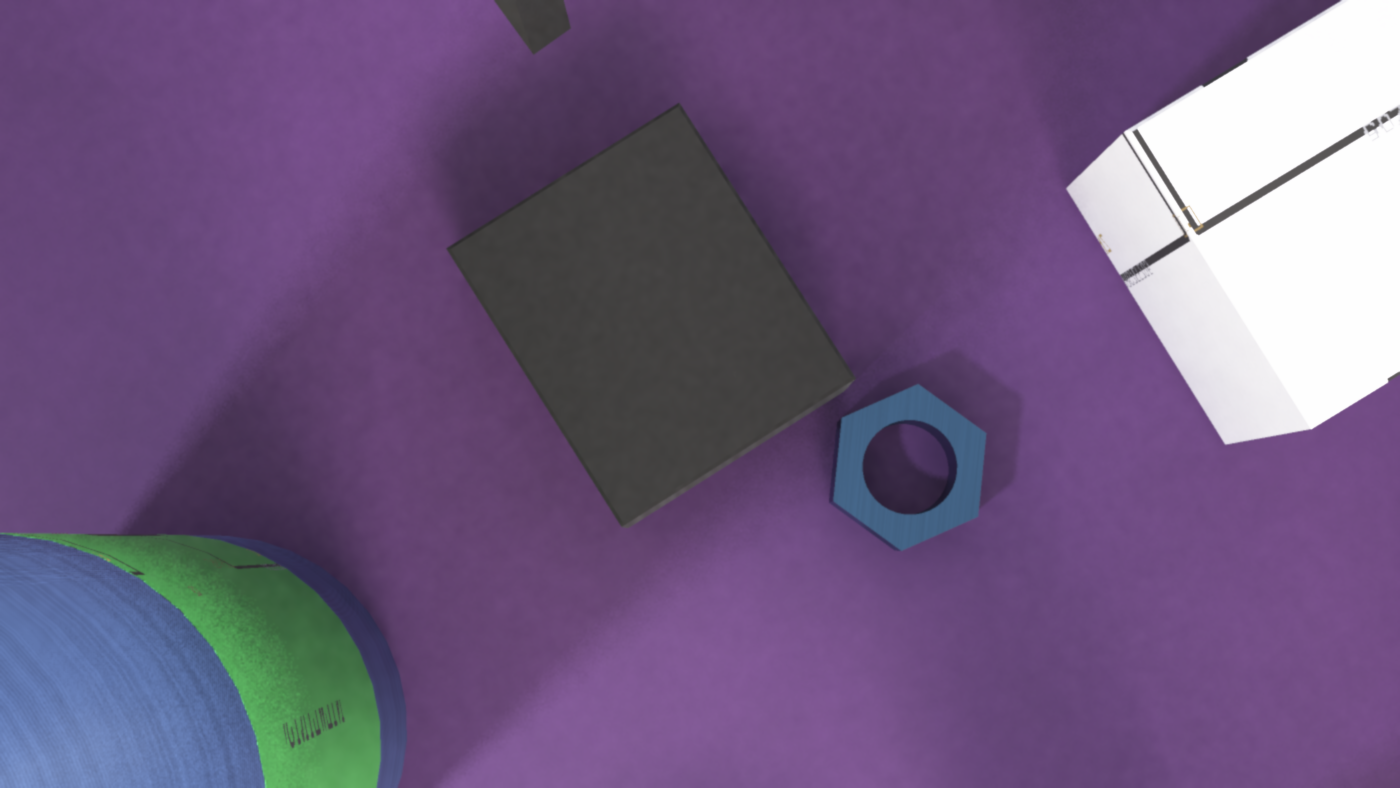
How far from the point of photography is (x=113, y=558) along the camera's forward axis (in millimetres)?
333

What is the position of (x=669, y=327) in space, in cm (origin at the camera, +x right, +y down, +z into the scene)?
(-0.6, -1.4, 44.5)

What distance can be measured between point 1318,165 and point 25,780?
11.09 inches

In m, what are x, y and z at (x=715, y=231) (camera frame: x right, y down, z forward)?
(0.003, -0.034, 0.446)

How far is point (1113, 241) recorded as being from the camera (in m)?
0.47

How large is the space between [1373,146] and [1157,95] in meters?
0.08

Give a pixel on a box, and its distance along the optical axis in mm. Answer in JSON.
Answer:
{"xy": [651, 316], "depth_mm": 445}

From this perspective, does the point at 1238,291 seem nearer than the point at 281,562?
Yes

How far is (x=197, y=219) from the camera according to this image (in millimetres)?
488

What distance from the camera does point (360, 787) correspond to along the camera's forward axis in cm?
41.7

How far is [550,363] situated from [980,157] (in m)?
0.12

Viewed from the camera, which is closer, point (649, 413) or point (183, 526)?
point (649, 413)

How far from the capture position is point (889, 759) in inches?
18.88

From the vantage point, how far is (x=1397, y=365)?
1.363 feet

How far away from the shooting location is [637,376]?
444 mm

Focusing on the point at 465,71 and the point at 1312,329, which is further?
the point at 465,71

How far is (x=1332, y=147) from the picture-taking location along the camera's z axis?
0.42 metres

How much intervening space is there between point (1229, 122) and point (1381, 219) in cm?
3.5
